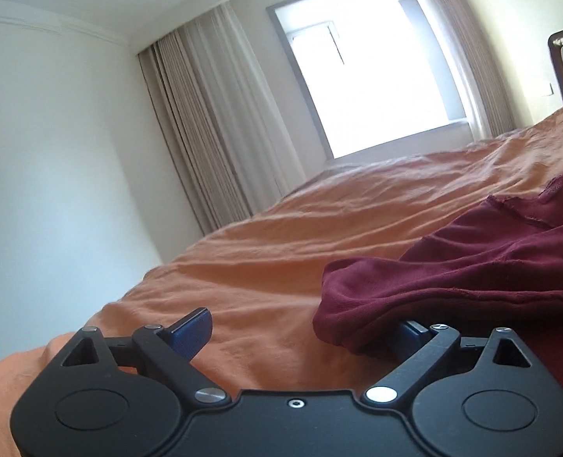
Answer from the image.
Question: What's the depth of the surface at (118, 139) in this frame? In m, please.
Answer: roughly 1.99 m

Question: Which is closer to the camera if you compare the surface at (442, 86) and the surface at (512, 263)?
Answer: the surface at (512, 263)

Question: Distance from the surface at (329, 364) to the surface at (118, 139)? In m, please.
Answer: roughly 2.38 m

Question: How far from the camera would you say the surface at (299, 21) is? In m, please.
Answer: roughly 2.66 m

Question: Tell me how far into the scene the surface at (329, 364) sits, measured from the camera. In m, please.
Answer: roughly 0.17 m

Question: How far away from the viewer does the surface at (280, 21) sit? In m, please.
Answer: roughly 2.48 m

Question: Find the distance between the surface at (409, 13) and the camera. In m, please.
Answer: roughly 2.38 m

